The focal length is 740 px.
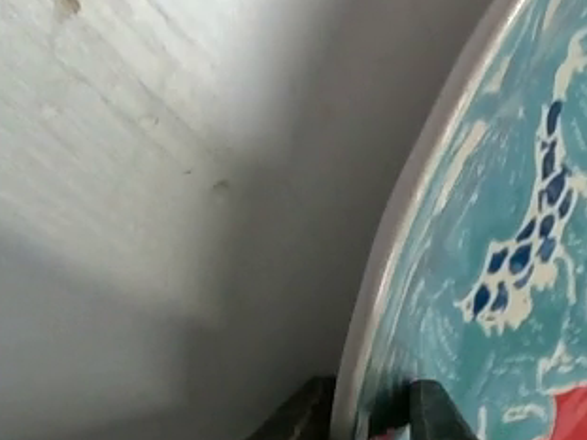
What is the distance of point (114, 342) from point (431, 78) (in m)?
0.071

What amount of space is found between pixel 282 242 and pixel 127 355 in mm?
31

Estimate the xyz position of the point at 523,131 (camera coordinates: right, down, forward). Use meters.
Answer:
(0.042, -0.016, 0.135)

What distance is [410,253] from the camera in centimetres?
11.4

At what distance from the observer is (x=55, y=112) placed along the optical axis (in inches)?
3.87

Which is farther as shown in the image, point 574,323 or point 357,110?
point 574,323

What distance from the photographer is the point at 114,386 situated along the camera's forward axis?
119mm

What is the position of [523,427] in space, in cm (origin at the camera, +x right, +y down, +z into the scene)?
(6.1, 5.5, 18.7)

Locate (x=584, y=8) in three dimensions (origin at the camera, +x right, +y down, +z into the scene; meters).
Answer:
(0.051, -0.037, 0.129)

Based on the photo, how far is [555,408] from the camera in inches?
7.67

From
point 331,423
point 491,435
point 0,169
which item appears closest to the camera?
point 0,169

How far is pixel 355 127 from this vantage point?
129 millimetres

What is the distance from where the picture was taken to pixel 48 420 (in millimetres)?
114

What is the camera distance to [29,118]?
97 millimetres

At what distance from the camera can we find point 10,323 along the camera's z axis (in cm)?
10.5

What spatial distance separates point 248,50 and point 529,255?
0.079 m

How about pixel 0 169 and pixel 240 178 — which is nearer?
pixel 0 169

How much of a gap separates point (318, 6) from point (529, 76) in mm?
39

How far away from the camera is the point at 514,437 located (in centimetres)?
18.6

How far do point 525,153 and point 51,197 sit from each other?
0.084 meters

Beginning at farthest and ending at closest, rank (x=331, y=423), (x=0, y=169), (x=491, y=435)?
(x=491, y=435), (x=331, y=423), (x=0, y=169)

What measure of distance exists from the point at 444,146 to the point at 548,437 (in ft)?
0.418

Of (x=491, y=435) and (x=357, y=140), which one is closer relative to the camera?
(x=357, y=140)
